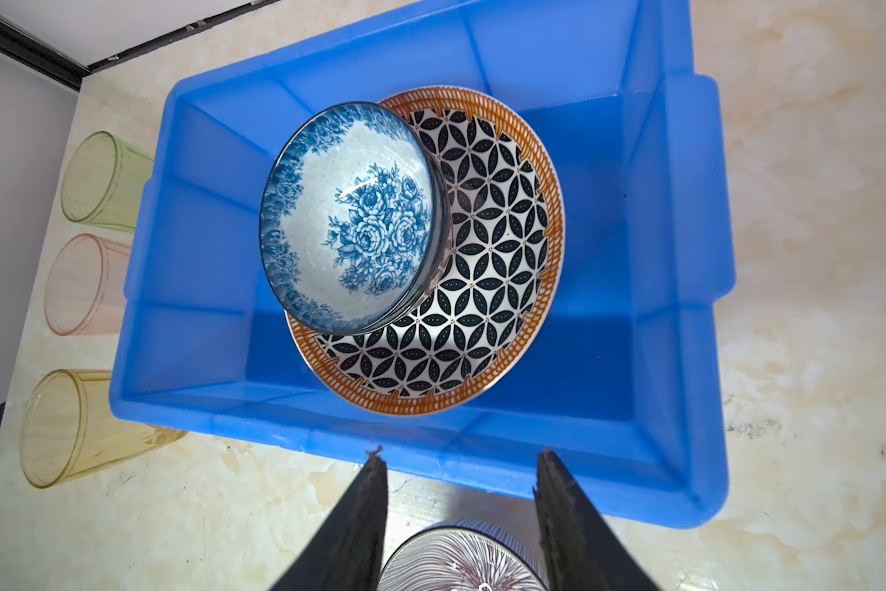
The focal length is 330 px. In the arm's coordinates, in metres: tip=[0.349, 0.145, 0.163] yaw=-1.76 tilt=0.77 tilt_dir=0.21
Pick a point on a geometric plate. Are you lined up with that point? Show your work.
Geometric plate: pixel (487, 257)
Where the gripper would land if lowered straight down: (529, 409)
Gap right in the picture: about -0.019 m
Gap up in the picture: about 0.094 m
Picture right, in the arm's axes = (cos(yaw), sin(yaw)) = (cos(-1.76), sin(-1.76)) = (-0.188, -0.982)
Picture up, in the arm's axes = (-sin(yaw), cos(yaw)) = (0.982, -0.188)
Move = gap right * picture right + gap up * picture up = -0.019 * (-0.188, -0.982) + 0.094 * (0.982, -0.188) = (0.096, 0.001) m
Target = tip + move = (0.349, 0.145) + (0.096, 0.001) = (0.445, 0.146) m
Length of the move = sqrt(0.096^2 + 0.001^2) = 0.096 m
Lined up (within 0.02 m)? 0.096 >= 0.02, so no
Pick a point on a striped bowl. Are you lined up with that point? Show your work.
Striped bowl: pixel (461, 559)
Where the gripper would land if lowered straight down: (529, 409)
Gap right in the picture: about -0.036 m
Gap up in the picture: about -0.072 m
Picture right, in the arm's axes = (cos(yaw), sin(yaw)) = (cos(-1.76), sin(-1.76)) = (-0.188, -0.982)
Picture up, in the arm's axes = (-sin(yaw), cos(yaw)) = (0.982, -0.188)
Move = gap right * picture right + gap up * picture up = -0.036 * (-0.188, -0.982) + (-0.072) * (0.982, -0.188) = (-0.064, 0.049) m
Target = tip + move = (0.349, 0.145) + (-0.064, 0.049) = (0.285, 0.194) m
Length of the move = sqrt((-0.064)^2 + 0.049^2) = 0.081 m
Lined up (within 0.02 m)? 0.081 >= 0.02, so no
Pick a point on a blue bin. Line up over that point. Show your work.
Blue bin: pixel (666, 205)
Where the gripper would land if lowered straight down: (529, 409)
Gap right in the picture: about 0.075 m
Gap up in the picture: about 0.090 m
Picture right, in the arm's axes = (cos(yaw), sin(yaw)) = (cos(-1.76), sin(-1.76)) = (-0.188, -0.982)
Picture up, in the arm's axes = (-sin(yaw), cos(yaw)) = (0.982, -0.188)
Move = gap right * picture right + gap up * picture up = 0.075 * (-0.188, -0.982) + 0.090 * (0.982, -0.188) = (0.074, -0.091) m
Target = tip + move = (0.349, 0.145) + (0.074, -0.091) = (0.423, 0.054) m
Length of the move = sqrt(0.074^2 + (-0.091)^2) = 0.117 m
Lined up already (within 0.02 m)? 0.117 >= 0.02, so no
